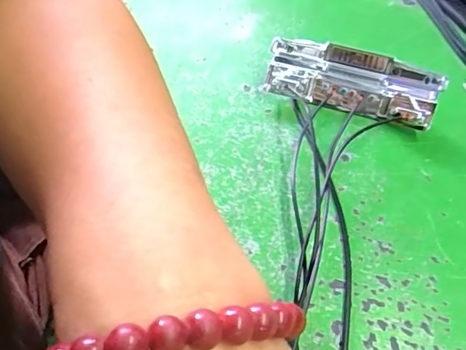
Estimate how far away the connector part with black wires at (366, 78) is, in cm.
28.2
